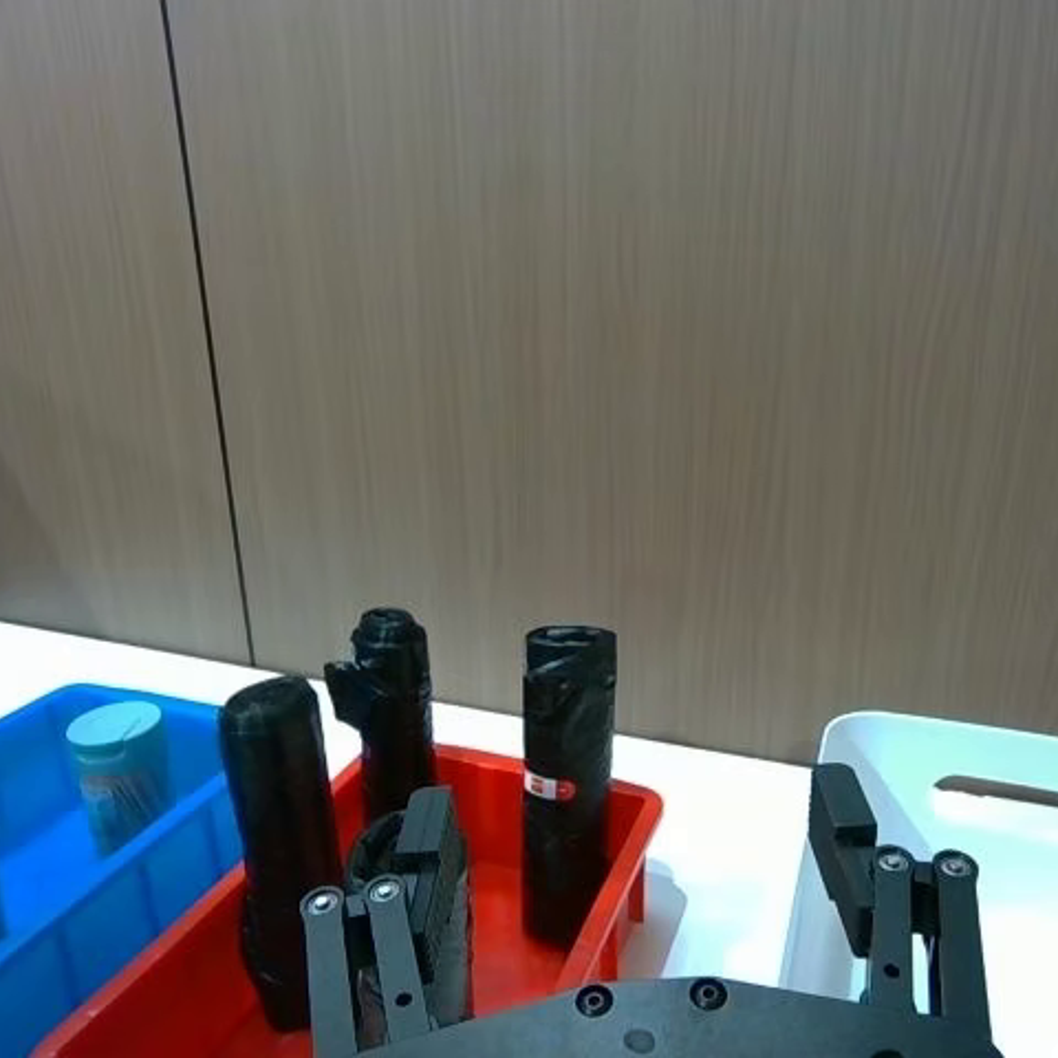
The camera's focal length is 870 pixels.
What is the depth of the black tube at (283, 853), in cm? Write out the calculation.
True size ≈ 3.8 cm
Edges: (243, 858), (335, 848)
Apparent size = sqrt((335 - 243)^2 + (858 - 848)^2) = 93 px
Distance from the camera = focal length * true size / apparent size = 870 * 3.8 / 93 = 35.5 cm
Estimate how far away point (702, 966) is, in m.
0.443
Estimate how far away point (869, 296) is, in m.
0.512
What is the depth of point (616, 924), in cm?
41.1
